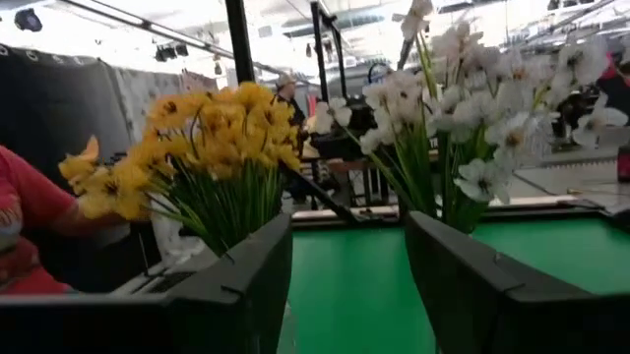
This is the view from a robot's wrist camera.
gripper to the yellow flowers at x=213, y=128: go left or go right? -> Left.
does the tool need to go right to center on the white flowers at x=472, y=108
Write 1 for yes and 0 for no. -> 1
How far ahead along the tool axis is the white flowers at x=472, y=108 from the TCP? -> 16.2 cm.
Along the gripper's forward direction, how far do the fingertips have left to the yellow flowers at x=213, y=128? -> 18.1 cm.
